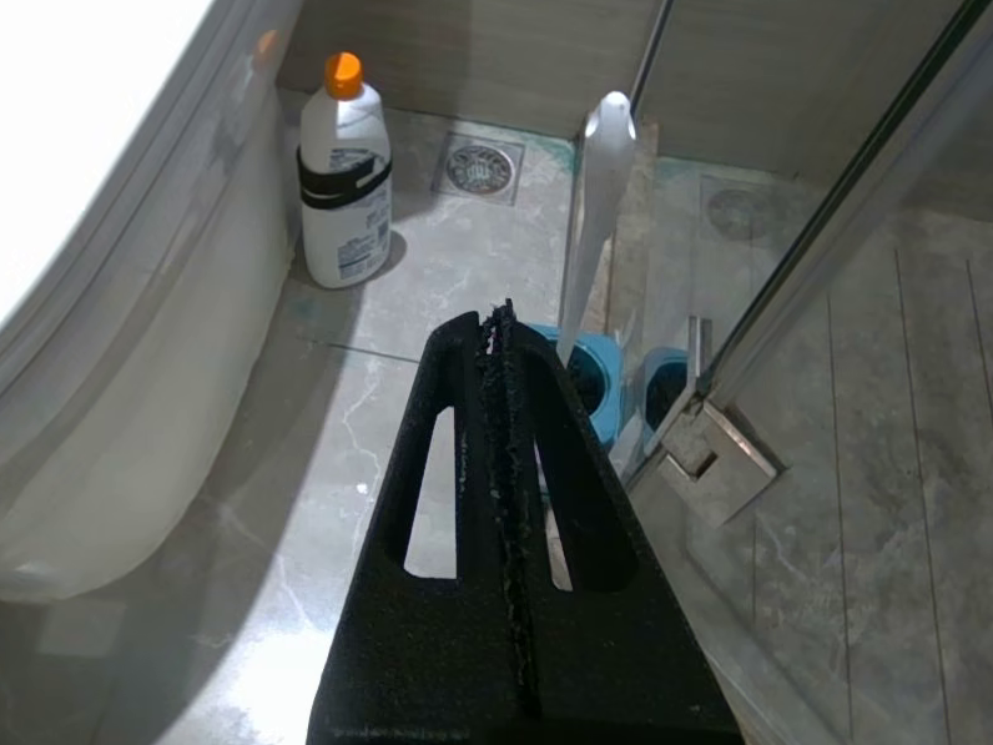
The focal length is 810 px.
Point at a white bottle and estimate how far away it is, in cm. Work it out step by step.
Location: (346, 181)
Edge pixels: (297, 170), (392, 170)
Span in the image = 392 - 297 = 95 px
Actual span: about 8.5 cm
Depth = focal length * actual span / span in the image = 810 * 8.5 / 95 = 72.5 cm
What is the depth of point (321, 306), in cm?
82.6
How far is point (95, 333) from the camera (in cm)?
39.2
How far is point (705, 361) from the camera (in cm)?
43.0
